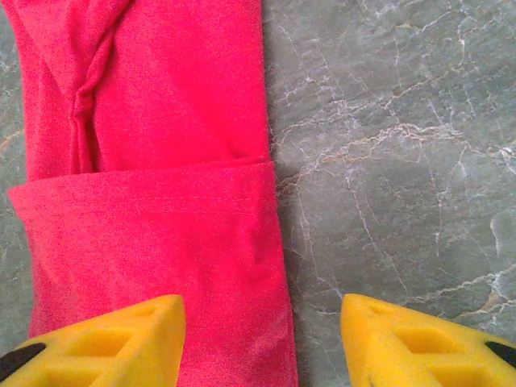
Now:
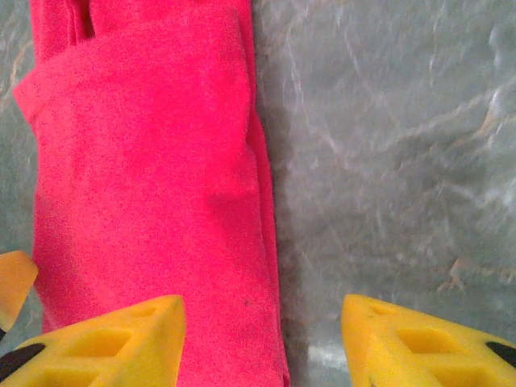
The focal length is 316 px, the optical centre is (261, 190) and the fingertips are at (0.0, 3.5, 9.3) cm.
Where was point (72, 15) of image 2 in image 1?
[75, 132]
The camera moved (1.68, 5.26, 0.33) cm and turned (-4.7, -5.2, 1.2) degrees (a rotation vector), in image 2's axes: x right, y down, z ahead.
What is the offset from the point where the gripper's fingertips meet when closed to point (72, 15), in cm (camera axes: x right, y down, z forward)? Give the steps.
Match in image 1: (75, 132)
Lens distortion: small
Corrected for the turn = (75, 132) rotated by (4.7, 5.2, -1.2) degrees = (108, 112)
Disparity in y = 112 - 15 = 97 px
Pixels from centre = 112 - 190 = -78 px
Depth = (focal length * move down - pixels from centre * move ahead) / disparity = (316 * 5.26 - (-78) * 0.33) / 97 = (1662.16 - (-25.74)) / 97 = 1687.9 / 97 = 17.4 cm
Right of the camera ~ -10.5 cm
Down from the camera ~ -9.8 cm
From the fingertips = (right, down, depth) - fingertips = (-10.5, -9.8, 17.4) - (0.0, 3.5, 9.3) = (-10.5, -13.3, 8.1) cm
Between the fingers? no
